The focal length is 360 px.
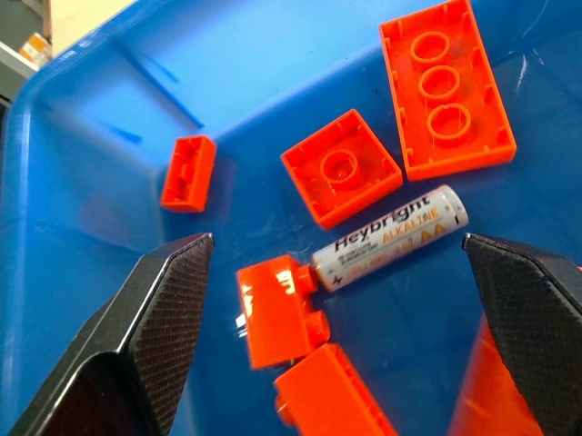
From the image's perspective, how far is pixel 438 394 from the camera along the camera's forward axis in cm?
11.0

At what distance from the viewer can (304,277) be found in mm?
130

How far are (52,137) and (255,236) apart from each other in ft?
0.308

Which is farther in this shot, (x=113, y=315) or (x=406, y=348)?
(x=406, y=348)

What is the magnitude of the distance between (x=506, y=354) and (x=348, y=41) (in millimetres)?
140

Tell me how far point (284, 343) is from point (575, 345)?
0.260 feet

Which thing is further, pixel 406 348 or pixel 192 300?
pixel 406 348

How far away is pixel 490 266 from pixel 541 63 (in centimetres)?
9.5

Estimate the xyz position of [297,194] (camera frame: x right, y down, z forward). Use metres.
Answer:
(0.005, -0.010, 0.160)

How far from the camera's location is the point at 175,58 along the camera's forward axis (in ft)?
0.494

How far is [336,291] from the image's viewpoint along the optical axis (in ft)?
0.443

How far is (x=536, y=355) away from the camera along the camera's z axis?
70 millimetres

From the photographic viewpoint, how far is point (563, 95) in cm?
12.7

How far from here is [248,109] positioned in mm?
182

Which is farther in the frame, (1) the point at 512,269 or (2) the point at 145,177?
(2) the point at 145,177

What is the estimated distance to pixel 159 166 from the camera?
19.1 centimetres

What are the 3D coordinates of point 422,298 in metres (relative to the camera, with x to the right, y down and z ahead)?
(0.047, 0.028, 0.123)

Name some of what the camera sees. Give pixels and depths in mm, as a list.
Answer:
- batteries (391, 238): 124 mm
